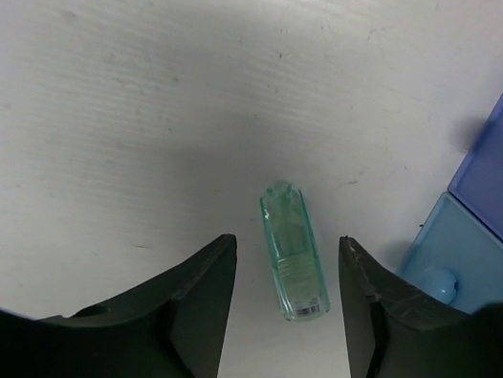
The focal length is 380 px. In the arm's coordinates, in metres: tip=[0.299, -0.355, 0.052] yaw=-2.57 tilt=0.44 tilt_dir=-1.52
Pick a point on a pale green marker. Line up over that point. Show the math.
Pale green marker: at (295, 261)
Spot straight below the gripper: (273, 206)
Gap right in the picture ≈ 0.010 m
Gap up in the picture ≈ -0.033 m
Picture right, in the arm's axes = (cos(yaw), sin(yaw)) = (cos(-2.57), sin(-2.57)) = (-0.841, -0.541)
Picture up, in the arm's axes = (-sin(yaw), cos(yaw)) = (0.541, -0.841)
Move = gap right × picture right + gap up × picture up = 0.010 × (-0.841, -0.541) + (-0.033) × (0.541, -0.841) = (-0.026, 0.022) m
Goal = tip + move = (0.299, -0.355) + (-0.026, 0.022) = (0.273, -0.333) m
Length of the move = √((-0.026)² + 0.022²) = 0.034 m
Already lined up (within 0.02 m)? 0.034 ≥ 0.02, so no
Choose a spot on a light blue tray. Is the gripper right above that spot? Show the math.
Light blue tray: at (469, 244)
Spot straight below the gripper: (273, 206)
Gap right in the picture ≈ 0.086 m
Gap up in the picture ≈ -0.015 m
Picture right, in the arm's axes = (cos(yaw), sin(yaw)) = (cos(-2.57), sin(-2.57)) = (-0.841, -0.541)
Picture up, in the arm's axes = (-sin(yaw), cos(yaw)) = (0.541, -0.841)
Move = gap right × picture right + gap up × picture up = 0.086 × (-0.841, -0.541) + (-0.015) × (0.541, -0.841) = (-0.080, -0.034) m
Goal = tip + move = (0.299, -0.355) + (-0.080, -0.034) = (0.219, -0.389) m
Length of the move = √((-0.080)² + (-0.034)²) = 0.087 m
Lined up (within 0.02 m)? 0.087 ≥ 0.02, so no
